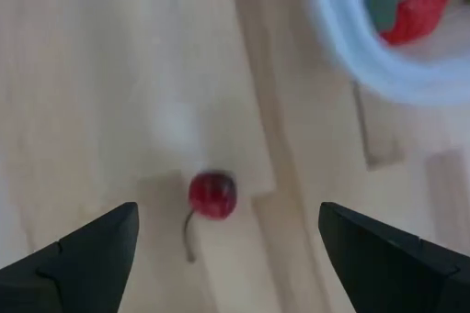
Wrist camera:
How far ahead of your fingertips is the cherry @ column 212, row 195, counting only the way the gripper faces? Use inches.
Looks like 0.9 inches.
